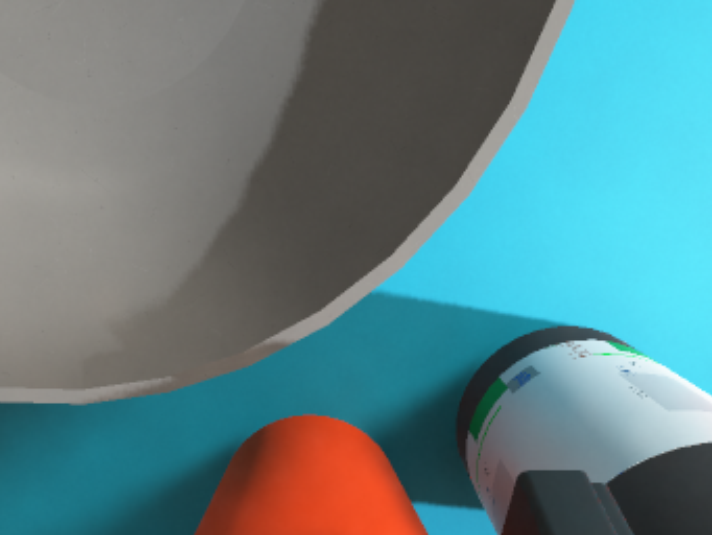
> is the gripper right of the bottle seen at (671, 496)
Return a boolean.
False
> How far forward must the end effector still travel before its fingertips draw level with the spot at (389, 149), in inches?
Approximately 3.2 in
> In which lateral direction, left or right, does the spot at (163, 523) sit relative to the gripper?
Left
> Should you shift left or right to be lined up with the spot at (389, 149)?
Right
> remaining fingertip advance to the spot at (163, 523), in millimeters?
Approximately 80 mm
